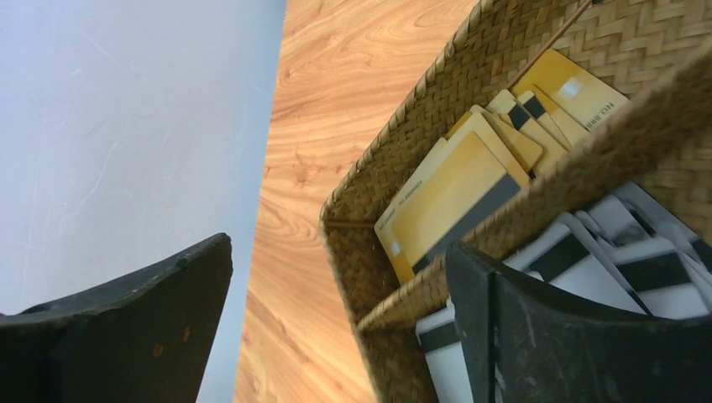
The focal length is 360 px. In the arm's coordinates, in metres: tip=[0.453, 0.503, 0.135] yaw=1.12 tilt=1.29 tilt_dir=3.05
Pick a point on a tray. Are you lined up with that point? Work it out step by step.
Tray: at (588, 159)
Spot straight below the gripper: (483, 255)
Offset right in the image ≈ 0.077 m
Offset up in the image ≈ 0.026 m
Image right, in the arm's axes = (cos(yaw), sin(yaw)) = (cos(1.12), sin(1.12)) = (0.436, 0.900)
Image up, in the arm's axes = (-sin(yaw), cos(yaw)) = (-0.900, 0.436)
Move = offset right * image right + offset up * image up = 0.077 * (0.436, 0.900) + 0.026 * (-0.900, 0.436) = (0.010, 0.081) m
Goal = tip + move = (0.453, 0.503) + (0.010, 0.081) = (0.463, 0.584) m
Length of the move = sqrt(0.010^2 + 0.081^2) = 0.082 m
Lined up (within 0.02 m)? 0.082 >= 0.02, so no
